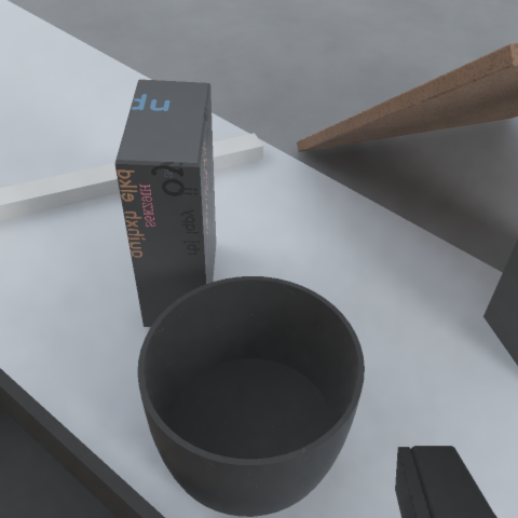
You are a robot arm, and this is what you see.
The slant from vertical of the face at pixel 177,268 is 0°.
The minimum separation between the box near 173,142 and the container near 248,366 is 0.013 m.
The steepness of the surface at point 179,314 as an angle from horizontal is 90°.
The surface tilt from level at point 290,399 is 0°.
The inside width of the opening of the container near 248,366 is 0.059 m.
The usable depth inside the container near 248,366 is 0.038 m.
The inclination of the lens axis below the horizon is 46°.
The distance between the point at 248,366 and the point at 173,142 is 0.081 m.
